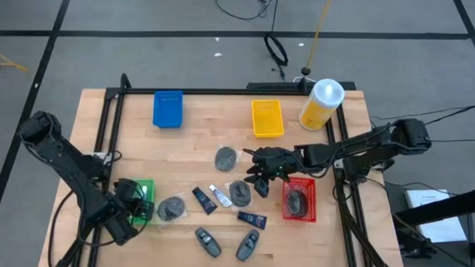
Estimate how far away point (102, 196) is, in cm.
68.8
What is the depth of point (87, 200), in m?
0.678
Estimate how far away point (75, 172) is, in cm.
67.3
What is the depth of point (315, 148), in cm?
79.2
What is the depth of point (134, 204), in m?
0.868
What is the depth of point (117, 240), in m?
0.724
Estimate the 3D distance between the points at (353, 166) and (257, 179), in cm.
32.2
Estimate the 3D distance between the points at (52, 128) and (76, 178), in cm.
13.7
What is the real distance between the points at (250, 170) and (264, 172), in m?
0.085
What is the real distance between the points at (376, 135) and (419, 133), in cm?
9.8
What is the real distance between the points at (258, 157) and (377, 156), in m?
0.343
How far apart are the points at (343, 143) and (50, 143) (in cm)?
74.1
